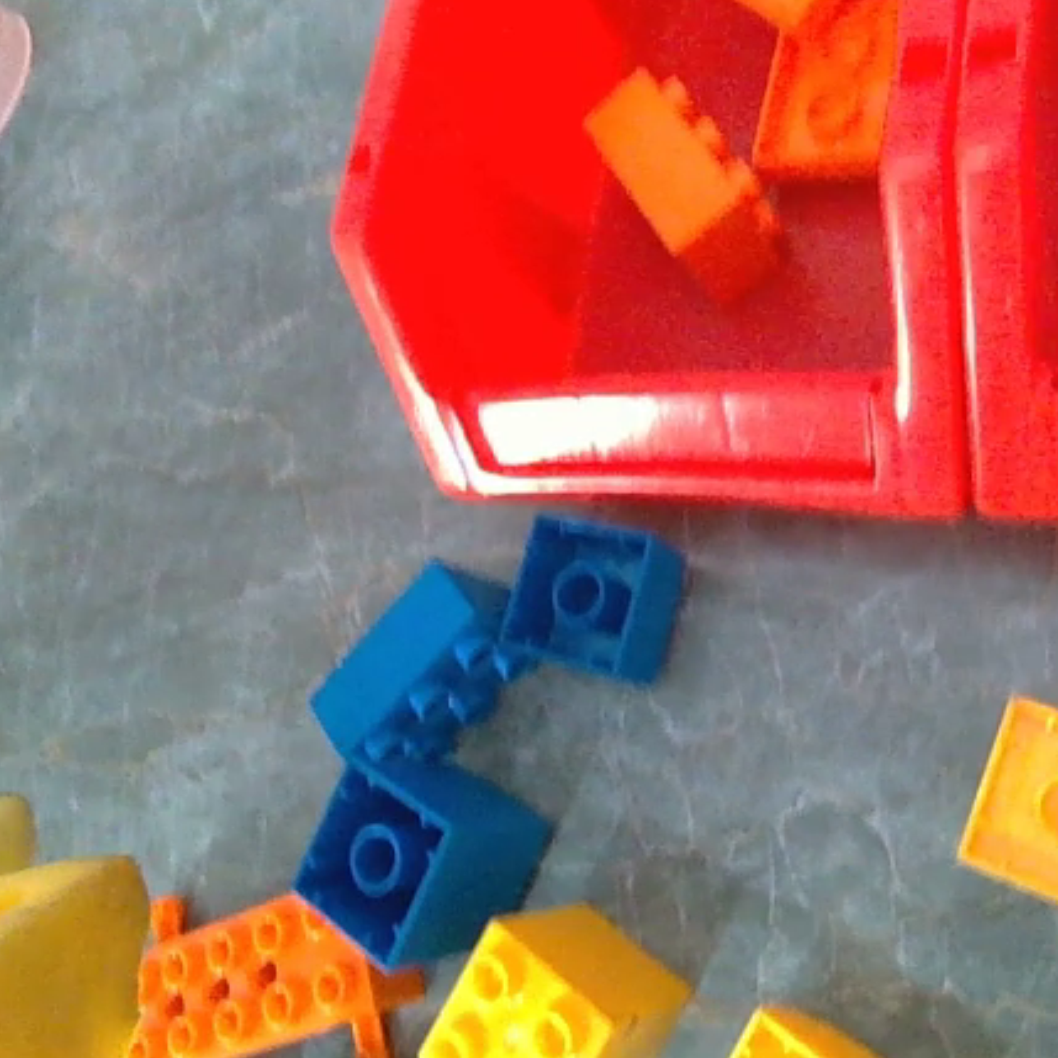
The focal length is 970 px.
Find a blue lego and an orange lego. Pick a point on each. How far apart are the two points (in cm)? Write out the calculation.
Blue lego: at (598, 598), depth ≈ 22.3 cm
Orange lego: at (701, 198), depth ≈ 21.3 cm
Gap in the image plane ≈ 9.2 cm
Depth gap = 22.3 - 21.3 = 1.0 cm
Distance = sqrt(gap in the image plane^2 + depth gap^2) = sqrt(9.2^2 + 1.0^2) = 9.3 cm
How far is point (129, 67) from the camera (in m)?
0.398
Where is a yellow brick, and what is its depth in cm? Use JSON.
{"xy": [558, 1017], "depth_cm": 17.2}
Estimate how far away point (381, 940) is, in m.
0.196
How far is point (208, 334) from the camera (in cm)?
33.1
